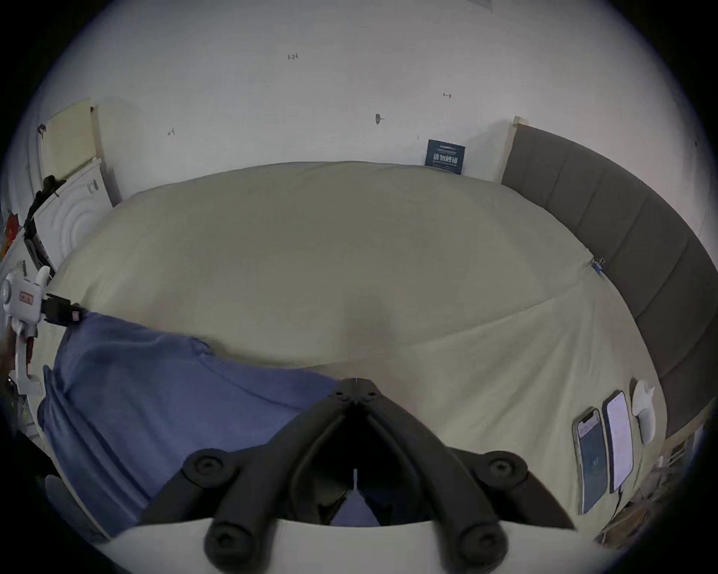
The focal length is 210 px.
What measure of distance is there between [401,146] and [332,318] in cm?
82.2

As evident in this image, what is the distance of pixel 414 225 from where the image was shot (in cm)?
36.5

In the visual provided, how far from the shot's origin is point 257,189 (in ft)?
1.61

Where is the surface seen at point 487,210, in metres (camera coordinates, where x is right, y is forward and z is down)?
(0.320, 0.445, -0.191)

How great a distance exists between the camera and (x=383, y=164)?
72.9 centimetres

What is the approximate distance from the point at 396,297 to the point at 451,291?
7.4 centimetres

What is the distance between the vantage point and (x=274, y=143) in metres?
0.70

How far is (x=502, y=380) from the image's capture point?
0.17 metres

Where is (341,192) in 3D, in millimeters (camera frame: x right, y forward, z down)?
(-41, 467, -224)

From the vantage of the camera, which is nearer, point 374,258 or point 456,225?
point 374,258

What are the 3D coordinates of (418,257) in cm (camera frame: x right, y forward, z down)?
(8.7, 30.1, -4.4)

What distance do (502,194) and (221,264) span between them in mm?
789

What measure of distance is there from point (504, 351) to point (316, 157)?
35.26 inches

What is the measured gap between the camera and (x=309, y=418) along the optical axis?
7.3 cm

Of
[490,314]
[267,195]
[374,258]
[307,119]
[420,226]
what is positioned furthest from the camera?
[307,119]

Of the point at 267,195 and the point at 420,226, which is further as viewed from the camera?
the point at 267,195

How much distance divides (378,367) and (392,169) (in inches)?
27.09

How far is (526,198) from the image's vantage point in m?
0.58

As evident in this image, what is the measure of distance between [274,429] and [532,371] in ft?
0.88

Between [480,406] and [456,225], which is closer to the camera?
[480,406]

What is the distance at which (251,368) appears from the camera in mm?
164

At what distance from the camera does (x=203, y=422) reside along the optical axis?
129 millimetres

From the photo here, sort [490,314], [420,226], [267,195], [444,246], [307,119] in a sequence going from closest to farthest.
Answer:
[490,314] → [444,246] → [420,226] → [267,195] → [307,119]
